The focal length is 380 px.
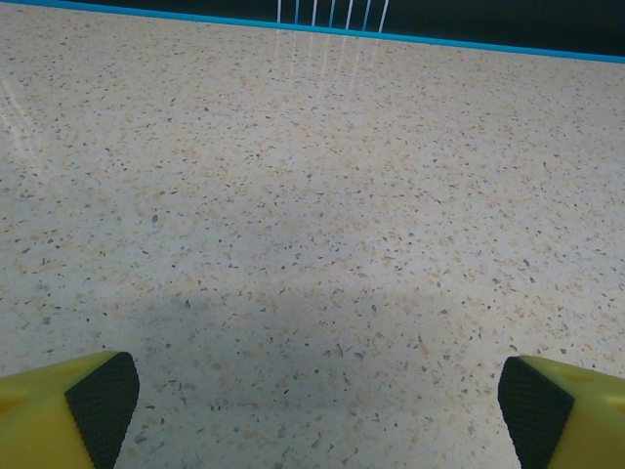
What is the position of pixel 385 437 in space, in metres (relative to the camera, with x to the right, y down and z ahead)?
(0.029, 0.082, 0.153)

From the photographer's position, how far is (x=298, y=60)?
334mm

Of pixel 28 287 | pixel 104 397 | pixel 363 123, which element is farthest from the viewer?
pixel 363 123

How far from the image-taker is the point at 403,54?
0.36m

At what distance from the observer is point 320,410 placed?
0.513 ft

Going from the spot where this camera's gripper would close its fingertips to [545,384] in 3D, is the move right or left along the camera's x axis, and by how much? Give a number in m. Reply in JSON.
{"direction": "right", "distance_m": 0.046}

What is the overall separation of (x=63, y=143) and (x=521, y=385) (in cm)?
27.0

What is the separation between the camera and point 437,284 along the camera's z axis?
201 mm

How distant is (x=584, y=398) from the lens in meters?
0.07

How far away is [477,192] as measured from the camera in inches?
9.84

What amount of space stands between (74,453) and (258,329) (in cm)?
10.5

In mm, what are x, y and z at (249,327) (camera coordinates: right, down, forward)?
(-29, 43, 176)

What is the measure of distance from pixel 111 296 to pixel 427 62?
333mm

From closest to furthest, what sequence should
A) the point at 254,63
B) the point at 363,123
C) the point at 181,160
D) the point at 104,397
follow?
the point at 104,397 < the point at 181,160 < the point at 363,123 < the point at 254,63

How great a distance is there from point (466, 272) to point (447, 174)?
7.9 centimetres

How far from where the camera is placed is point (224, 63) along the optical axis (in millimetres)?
317

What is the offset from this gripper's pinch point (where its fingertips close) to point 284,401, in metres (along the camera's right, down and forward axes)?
(-0.013, 0.035, 0.064)

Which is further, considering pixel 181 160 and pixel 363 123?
pixel 363 123

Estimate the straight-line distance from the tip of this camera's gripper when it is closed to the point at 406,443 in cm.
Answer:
8.6

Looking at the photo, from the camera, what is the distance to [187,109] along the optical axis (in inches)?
10.69

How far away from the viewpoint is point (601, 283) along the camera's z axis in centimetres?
21.4

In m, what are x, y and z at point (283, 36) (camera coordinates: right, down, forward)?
(-0.027, -0.187, 0.359)

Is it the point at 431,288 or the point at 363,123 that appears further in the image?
the point at 363,123

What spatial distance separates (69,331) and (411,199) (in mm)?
195

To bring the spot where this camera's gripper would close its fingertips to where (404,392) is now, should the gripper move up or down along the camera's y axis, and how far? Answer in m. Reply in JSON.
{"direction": "down", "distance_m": 0.035}

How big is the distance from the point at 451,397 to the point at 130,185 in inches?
7.98

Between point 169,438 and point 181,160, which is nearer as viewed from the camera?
point 169,438
